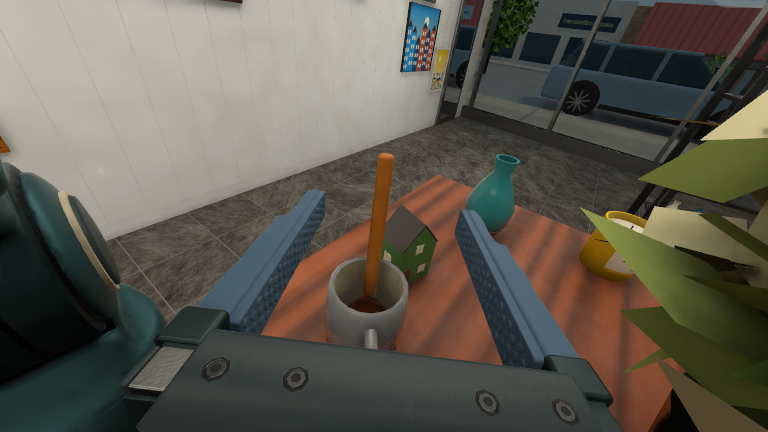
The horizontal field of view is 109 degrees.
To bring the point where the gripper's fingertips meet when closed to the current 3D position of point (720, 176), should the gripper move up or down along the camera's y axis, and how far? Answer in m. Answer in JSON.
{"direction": "up", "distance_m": 0.019}

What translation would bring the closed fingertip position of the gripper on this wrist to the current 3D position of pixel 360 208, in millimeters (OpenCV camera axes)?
(-197, -59, 2088)

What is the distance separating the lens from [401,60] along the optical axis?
318.1 cm

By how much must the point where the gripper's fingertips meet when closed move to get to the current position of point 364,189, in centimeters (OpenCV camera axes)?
(-18.4, -24.1, 235.5)

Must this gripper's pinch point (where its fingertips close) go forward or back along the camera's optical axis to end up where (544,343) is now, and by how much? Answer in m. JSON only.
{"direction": "back", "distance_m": 0.088}

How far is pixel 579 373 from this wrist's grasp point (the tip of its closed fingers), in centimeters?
11.6

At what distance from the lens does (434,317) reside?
34.6 cm

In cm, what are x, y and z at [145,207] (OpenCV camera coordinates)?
(-151.2, -5.4, 174.4)

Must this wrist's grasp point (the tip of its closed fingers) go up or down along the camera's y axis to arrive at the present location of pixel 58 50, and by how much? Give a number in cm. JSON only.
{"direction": "up", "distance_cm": 73.3}

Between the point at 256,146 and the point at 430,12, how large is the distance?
260.4 cm

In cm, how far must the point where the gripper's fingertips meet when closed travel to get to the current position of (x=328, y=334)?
17.0

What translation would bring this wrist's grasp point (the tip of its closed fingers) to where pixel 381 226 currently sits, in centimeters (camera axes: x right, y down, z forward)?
(-0.7, 1.2, 8.6)

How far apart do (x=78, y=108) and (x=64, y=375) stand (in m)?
1.934

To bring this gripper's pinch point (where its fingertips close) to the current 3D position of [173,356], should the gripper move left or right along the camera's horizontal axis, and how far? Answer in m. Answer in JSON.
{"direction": "left", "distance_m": 0.052}

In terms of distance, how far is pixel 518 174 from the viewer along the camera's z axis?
3.237 meters

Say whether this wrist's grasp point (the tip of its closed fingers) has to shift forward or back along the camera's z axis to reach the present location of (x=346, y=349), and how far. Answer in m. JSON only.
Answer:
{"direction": "back", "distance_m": 0.109}

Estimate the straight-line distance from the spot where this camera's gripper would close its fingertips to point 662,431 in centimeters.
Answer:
21.5

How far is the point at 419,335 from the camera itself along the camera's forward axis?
0.323 m

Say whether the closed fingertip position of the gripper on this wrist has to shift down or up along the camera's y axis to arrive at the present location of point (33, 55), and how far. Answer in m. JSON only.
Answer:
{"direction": "up", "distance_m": 0.684}

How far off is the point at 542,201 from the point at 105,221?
134.01 inches
